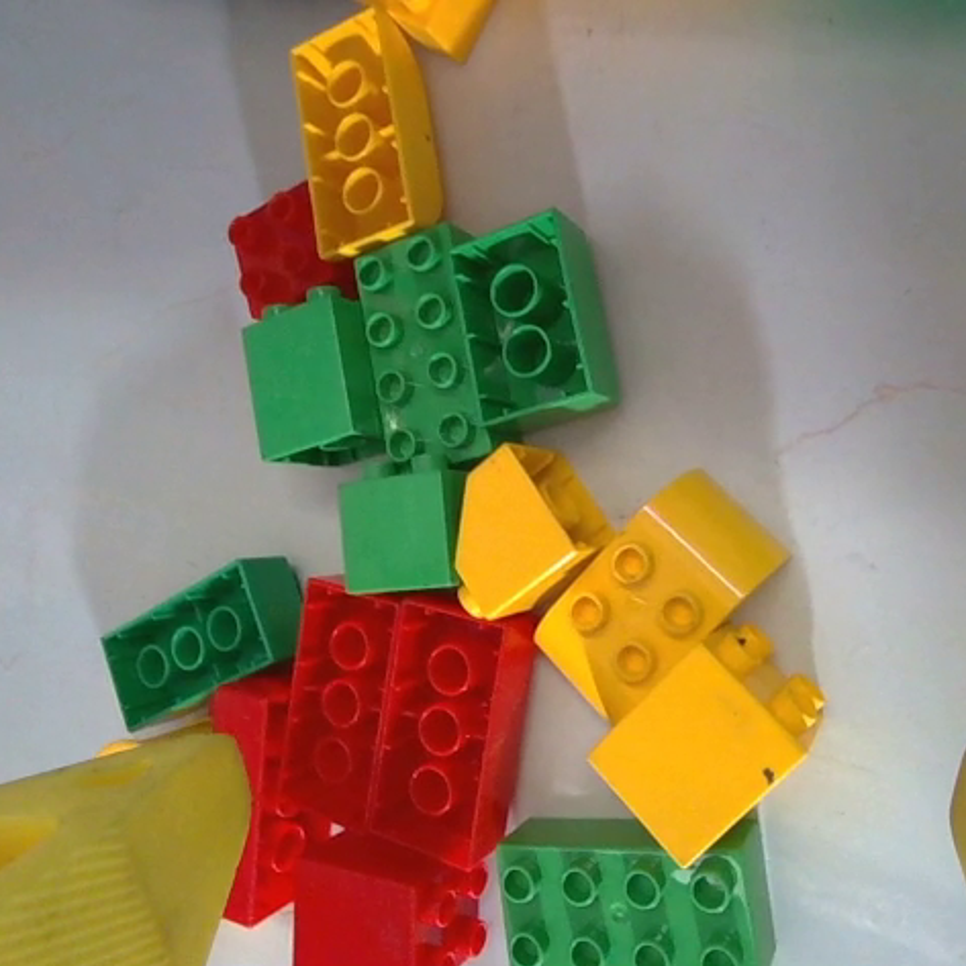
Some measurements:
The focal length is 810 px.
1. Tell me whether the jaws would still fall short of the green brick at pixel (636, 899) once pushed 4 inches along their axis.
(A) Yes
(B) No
(B)
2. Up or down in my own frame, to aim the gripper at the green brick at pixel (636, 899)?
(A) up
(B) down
(B)
